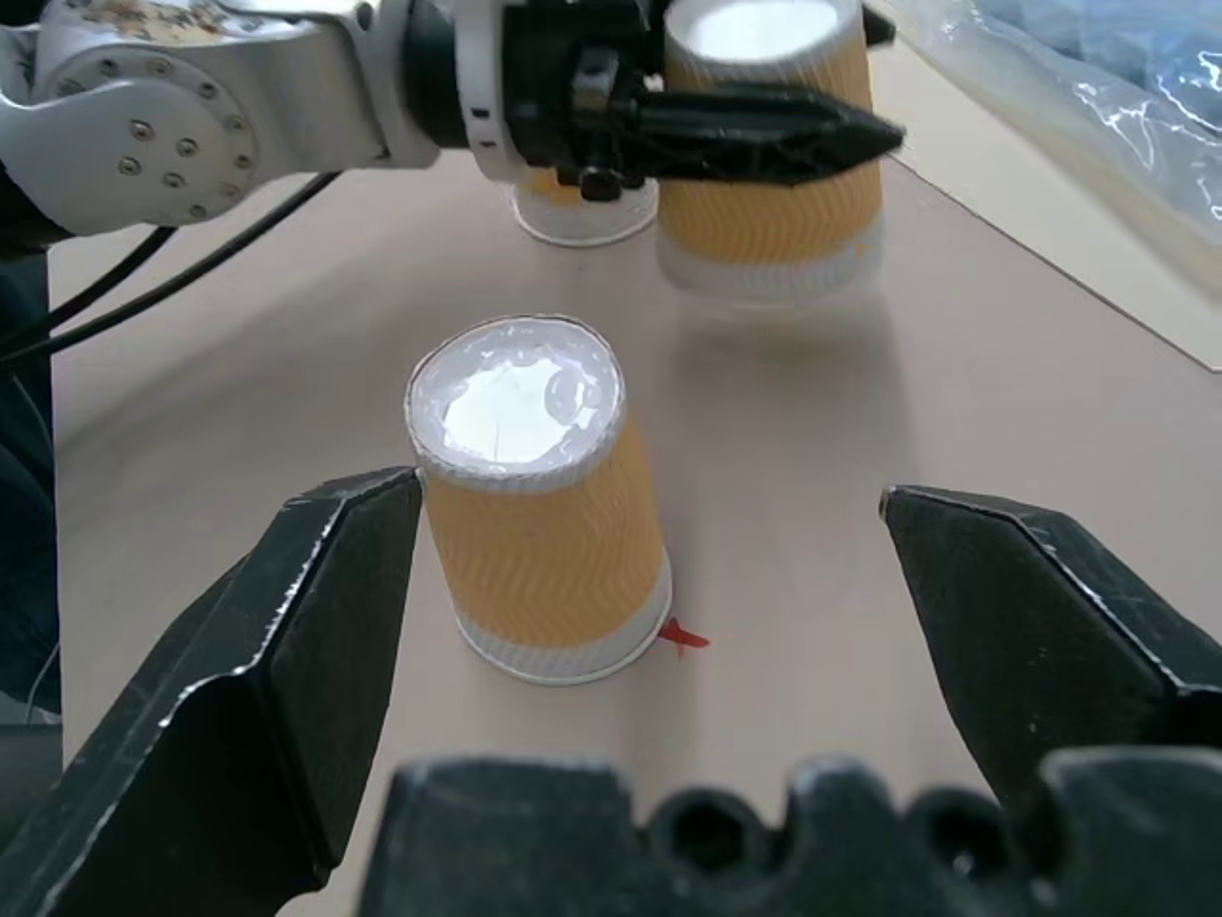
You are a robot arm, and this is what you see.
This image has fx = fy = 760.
Question: width check, the cup vs 10 cm: is it wider
Answer: no

Question: The length of the cup is what?
Answer: approx. 10.4 cm

